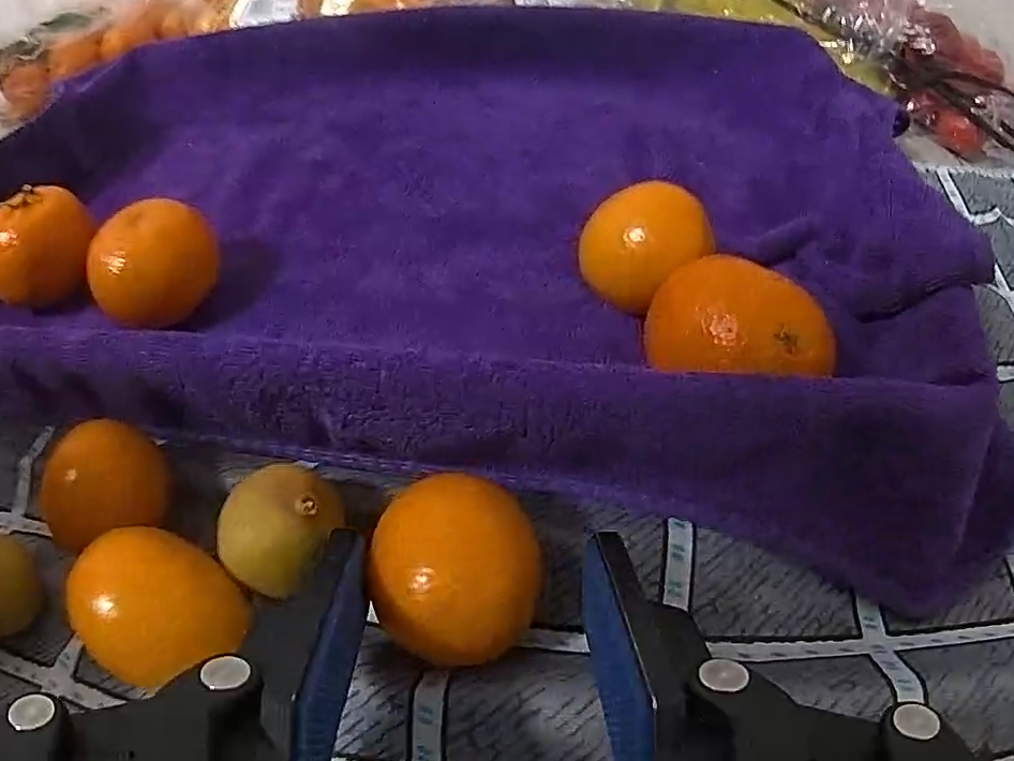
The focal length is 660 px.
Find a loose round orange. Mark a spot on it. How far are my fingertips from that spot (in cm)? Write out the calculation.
Where the fingertips would meet: at (482, 564), depth ≈ 12.9 cm
Loose round orange: at (452, 568), depth ≈ 10.2 cm
Ahead = object depth - fingertip depth = 10.2 - 12.9 = -2.7 cm
Right of the fingertips ≈ -0.5 cm
Down from the fingertips ≈ -0.7 cm
Distance = sqrt(ahead^2 + right^2 + down^2) = sqrt((-2.7)^2 + (-0.5)^2 + (-0.7)^2) = 2.8 cm
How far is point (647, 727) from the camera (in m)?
0.072
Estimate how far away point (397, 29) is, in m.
0.259
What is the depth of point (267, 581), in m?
0.115
